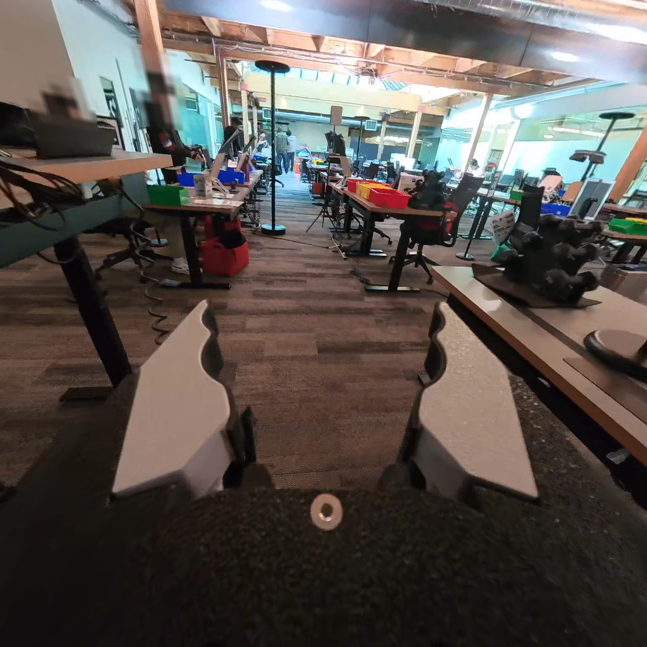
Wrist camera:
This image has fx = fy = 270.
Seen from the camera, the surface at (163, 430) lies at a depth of 2.7 in.
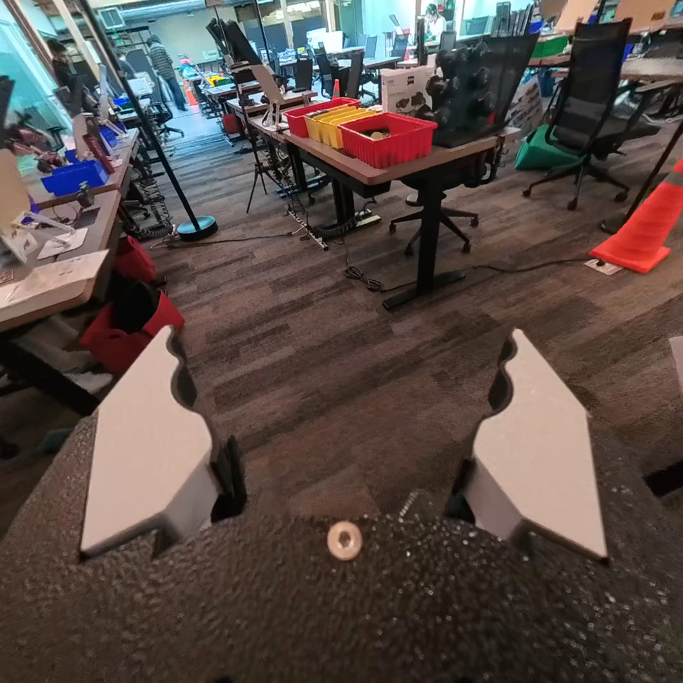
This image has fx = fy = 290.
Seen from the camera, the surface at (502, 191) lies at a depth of 102.0 in.
